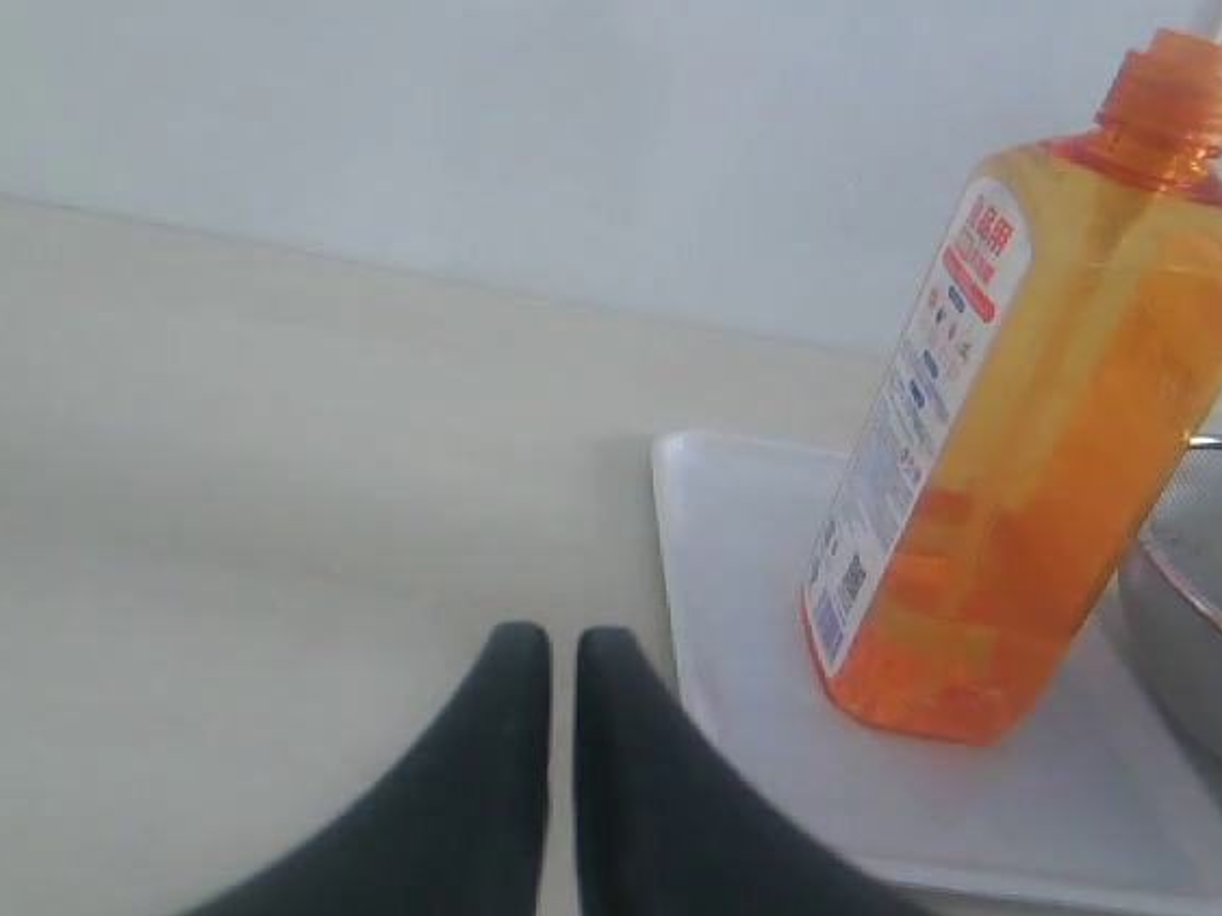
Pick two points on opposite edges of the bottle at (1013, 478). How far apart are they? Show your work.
Actual size ≈ 24.2 cm
Edges: (903, 729), (1207, 38)
Size in pixels = √((1207 - 903)² + (729 - 38)²) = 755 px
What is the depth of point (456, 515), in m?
0.464
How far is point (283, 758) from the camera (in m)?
0.337
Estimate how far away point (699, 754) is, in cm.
8.3
